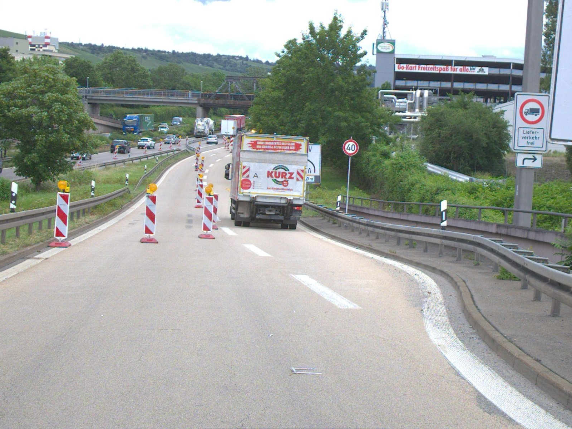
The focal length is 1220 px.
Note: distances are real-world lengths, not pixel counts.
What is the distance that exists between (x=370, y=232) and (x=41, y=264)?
20278 mm

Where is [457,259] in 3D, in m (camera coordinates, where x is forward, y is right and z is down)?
(26.22, 3.66, 0.95)

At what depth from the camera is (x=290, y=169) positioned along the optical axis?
4476cm

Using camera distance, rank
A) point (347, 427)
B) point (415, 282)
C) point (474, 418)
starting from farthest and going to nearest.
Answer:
point (415, 282) > point (474, 418) > point (347, 427)

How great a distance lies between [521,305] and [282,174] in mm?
29115

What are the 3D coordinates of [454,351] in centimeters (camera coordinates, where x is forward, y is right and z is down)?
(1201, 165, 134)

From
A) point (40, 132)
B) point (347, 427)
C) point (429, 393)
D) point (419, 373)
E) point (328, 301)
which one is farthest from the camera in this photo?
point (40, 132)

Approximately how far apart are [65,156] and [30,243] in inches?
1802

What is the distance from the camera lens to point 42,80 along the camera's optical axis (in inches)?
2749

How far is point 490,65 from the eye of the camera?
40.5 ft

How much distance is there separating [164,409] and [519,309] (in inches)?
308

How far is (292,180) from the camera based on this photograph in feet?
147

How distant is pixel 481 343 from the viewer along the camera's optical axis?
12785 mm

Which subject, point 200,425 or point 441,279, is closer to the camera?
point 200,425

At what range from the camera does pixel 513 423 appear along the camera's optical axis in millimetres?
8306

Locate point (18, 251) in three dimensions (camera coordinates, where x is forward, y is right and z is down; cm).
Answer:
(2338, -511, 71)

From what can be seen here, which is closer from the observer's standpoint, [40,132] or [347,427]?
[347,427]

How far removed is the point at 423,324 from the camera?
14.4 metres

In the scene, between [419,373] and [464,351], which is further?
[464,351]

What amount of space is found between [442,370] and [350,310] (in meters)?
5.01

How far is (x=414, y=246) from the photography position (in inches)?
1260

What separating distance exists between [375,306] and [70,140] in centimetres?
5550

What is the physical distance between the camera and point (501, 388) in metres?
9.86
